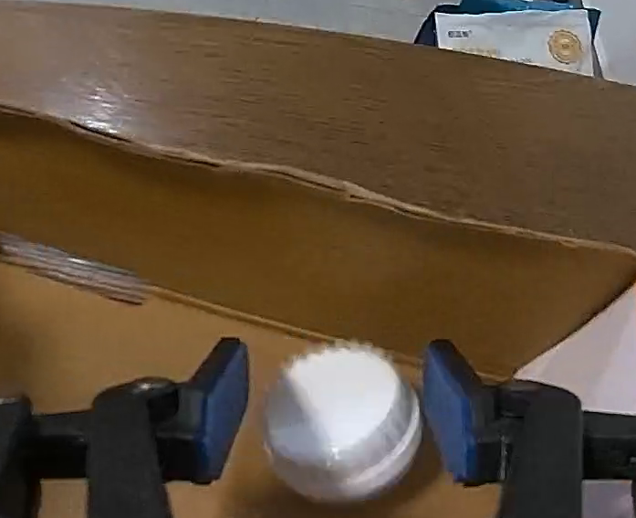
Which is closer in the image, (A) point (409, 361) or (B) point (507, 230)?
(B) point (507, 230)

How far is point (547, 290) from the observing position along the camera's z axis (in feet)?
0.52

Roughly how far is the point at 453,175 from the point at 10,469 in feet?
0.68

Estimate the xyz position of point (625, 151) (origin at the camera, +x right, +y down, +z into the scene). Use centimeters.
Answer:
(13.4, -4.5, 27.2)

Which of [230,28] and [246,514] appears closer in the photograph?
[246,514]

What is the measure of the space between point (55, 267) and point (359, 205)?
11.2cm

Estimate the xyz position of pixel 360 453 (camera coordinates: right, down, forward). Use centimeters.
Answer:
(1.0, 4.6, 15.6)

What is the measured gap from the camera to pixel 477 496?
0.18m

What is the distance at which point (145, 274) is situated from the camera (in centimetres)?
20.3

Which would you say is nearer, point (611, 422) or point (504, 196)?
point (611, 422)

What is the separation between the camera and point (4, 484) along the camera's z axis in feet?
0.25

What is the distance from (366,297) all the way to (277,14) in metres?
1.54

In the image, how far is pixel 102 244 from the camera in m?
0.20

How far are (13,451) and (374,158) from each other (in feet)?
0.65

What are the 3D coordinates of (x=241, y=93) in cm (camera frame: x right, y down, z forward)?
(-3.2, -6.8, 27.6)

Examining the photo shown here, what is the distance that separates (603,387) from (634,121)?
7.07 inches

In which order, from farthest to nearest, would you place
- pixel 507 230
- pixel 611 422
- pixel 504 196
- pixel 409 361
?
1. pixel 504 196
2. pixel 409 361
3. pixel 507 230
4. pixel 611 422

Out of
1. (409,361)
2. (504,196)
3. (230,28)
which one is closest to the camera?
(409,361)

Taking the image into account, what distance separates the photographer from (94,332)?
20.2cm

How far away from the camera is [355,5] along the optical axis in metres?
1.63

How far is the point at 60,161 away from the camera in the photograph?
172 millimetres

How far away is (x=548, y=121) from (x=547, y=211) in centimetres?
5.3

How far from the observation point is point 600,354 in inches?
6.12
